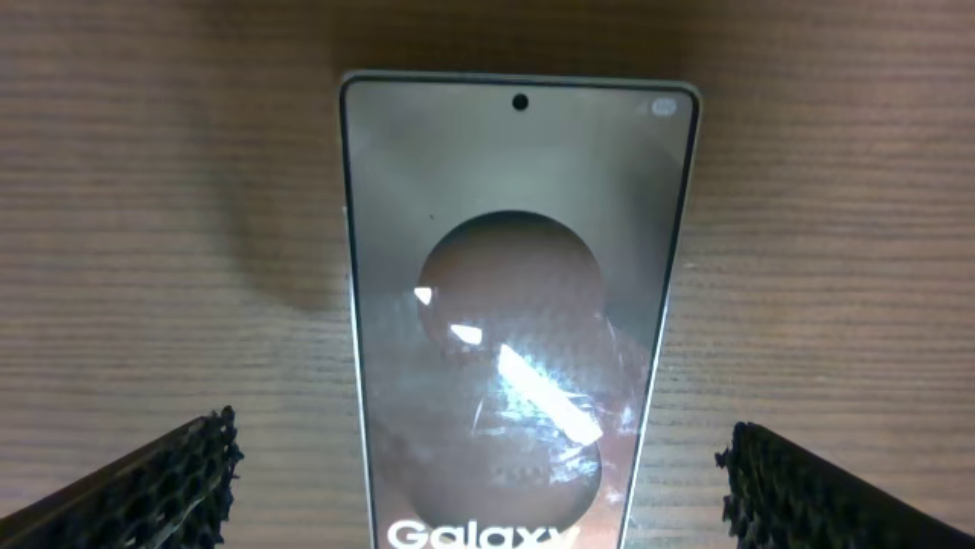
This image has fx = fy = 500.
Q1. How far is the phone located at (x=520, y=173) displaced sideways from the gripper fingers, in m? Use a full sentence.
A1. The left/right gap between the gripper fingers and the phone measures 0.007 meters to the right.

Q2. Measured only along the gripper's pointing direction, how far away from the fingertips is the phone, in m? Use a full sentence.
A2. Depth-wise, along the approach, the phone lies in front of the fingers by 0.038 meters.

